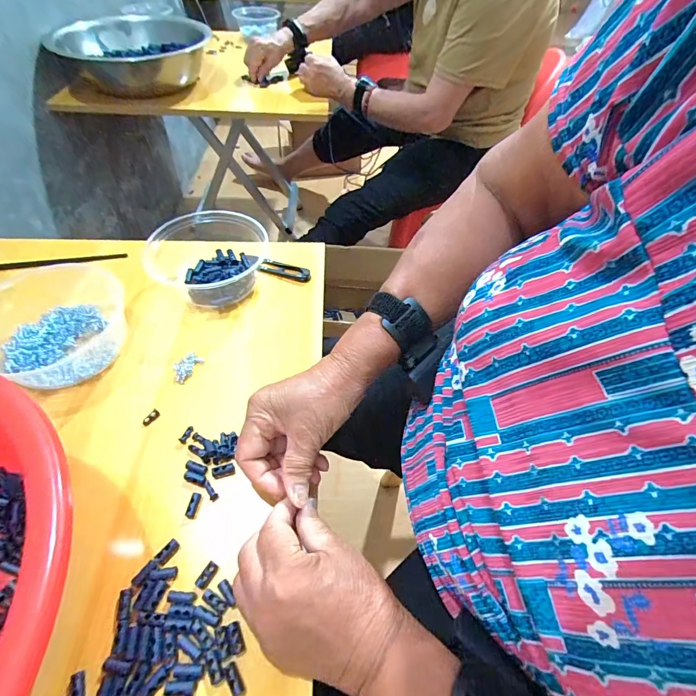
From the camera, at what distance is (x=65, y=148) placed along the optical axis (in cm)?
84.6

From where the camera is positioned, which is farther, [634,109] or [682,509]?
[634,109]

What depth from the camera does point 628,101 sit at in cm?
16.9

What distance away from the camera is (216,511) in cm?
31.7

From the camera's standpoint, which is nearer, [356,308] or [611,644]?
[611,644]

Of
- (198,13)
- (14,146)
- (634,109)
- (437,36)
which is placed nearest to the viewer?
(634,109)

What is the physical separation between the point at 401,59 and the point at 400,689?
207.3 cm

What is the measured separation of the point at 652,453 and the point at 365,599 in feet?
0.609

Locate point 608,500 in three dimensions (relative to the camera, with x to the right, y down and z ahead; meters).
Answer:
(0.112, 0.065, 0.161)

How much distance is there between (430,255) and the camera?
0.314 meters

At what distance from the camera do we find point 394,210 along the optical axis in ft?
3.242

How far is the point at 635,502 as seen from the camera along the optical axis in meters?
0.152

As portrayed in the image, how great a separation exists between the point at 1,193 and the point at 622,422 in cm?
91.9

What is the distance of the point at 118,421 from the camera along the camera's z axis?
0.369 m

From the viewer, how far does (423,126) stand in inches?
33.01

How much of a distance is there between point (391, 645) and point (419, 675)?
20mm

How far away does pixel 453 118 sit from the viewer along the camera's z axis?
82.7 centimetres

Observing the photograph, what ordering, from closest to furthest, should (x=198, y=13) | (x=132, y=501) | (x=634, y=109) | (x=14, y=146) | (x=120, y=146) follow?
(x=634, y=109), (x=132, y=501), (x=14, y=146), (x=120, y=146), (x=198, y=13)

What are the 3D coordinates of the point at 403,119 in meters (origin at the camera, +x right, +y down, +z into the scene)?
(0.124, -0.508, 0.824)

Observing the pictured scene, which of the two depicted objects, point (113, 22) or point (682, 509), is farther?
point (113, 22)

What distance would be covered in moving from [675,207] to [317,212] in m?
1.411

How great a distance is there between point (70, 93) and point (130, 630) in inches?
38.55

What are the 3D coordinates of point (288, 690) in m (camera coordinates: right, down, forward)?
(-0.039, 0.227, 0.254)
